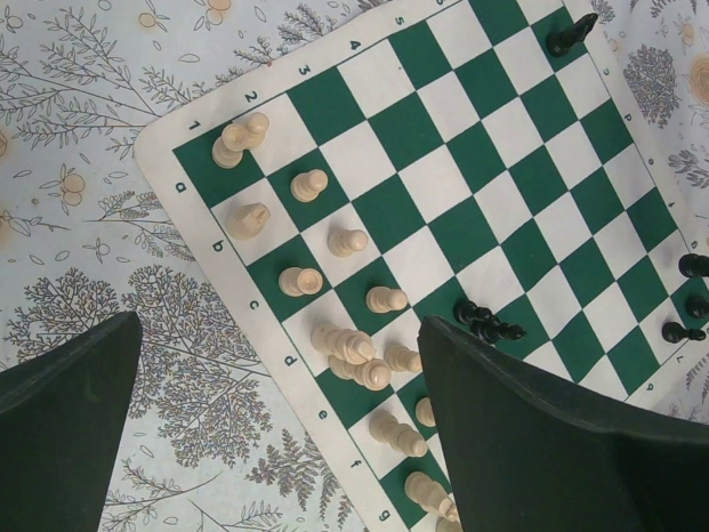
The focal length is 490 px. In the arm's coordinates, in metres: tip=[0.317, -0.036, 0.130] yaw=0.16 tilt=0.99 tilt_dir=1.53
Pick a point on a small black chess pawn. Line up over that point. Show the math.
Small black chess pawn: pixel (701, 308)
Spot straight below the gripper: (219, 316)
Offset right in the image ≈ 0.354 m
Offset up in the image ≈ 0.004 m
Image right, in the arm's axes = (cos(yaw), sin(yaw)) = (cos(0.16), sin(0.16)) = (0.987, 0.159)
Image up, in the arm's axes = (-sin(yaw), cos(yaw)) = (-0.159, 0.987)
Move = offset right × image right + offset up × image up = 0.354 × (0.987, 0.159) + 0.004 × (-0.159, 0.987) = (0.349, 0.060) m
New position = tip + move = (0.317, -0.036) + (0.349, 0.060) = (0.666, 0.024) m
Length of the move = √(0.349² + 0.060²) = 0.354 m
Lined up to begin with (within 0.02 m)? 0.354 ≥ 0.02, so no
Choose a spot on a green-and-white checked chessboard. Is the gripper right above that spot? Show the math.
Green-and-white checked chessboard: pixel (476, 140)
Spot straight below the gripper: (219, 316)
Offset right in the image ≈ 0.164 m
Offset up in the image ≈ 0.113 m
Image right, in the arm's axes = (cos(yaw), sin(yaw)) = (cos(0.16), sin(0.16)) = (0.987, 0.159)
Image up, in the arm's axes = (-sin(yaw), cos(yaw)) = (-0.159, 0.987)
Move = offset right × image right + offset up × image up = 0.164 × (0.987, 0.159) + 0.113 × (-0.159, 0.987) = (0.144, 0.138) m
New position = tip + move = (0.317, -0.036) + (0.144, 0.138) = (0.461, 0.102) m
Length of the move = √(0.144² + 0.138²) = 0.199 m
Lined up (within 0.02 m)? 0.199 ≥ 0.02, so no
